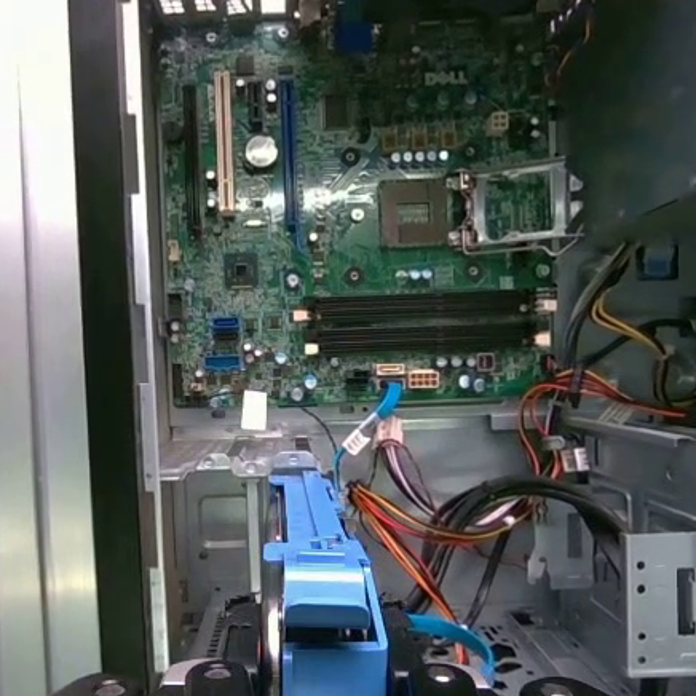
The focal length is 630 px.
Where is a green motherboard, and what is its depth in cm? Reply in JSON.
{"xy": [326, 280], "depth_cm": 39.9}
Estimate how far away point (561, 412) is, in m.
0.382
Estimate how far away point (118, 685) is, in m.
0.105
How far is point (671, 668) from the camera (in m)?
0.259
